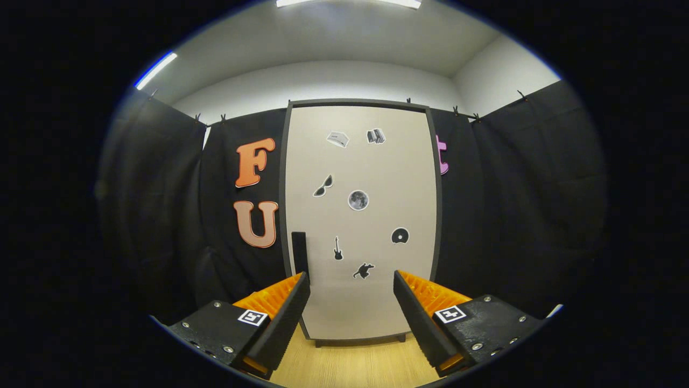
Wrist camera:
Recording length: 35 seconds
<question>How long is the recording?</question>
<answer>35 seconds</answer>
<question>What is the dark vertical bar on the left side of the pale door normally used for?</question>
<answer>It is normally used for pulling the door open or pushing it closed.</answer>
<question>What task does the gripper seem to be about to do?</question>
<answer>Opening the cabinet door</answer>
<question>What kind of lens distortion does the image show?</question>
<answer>Wide-angle fisheye distortion</answer>
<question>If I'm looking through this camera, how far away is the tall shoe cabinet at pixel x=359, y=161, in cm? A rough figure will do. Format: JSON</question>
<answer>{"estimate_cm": 36}</answer>
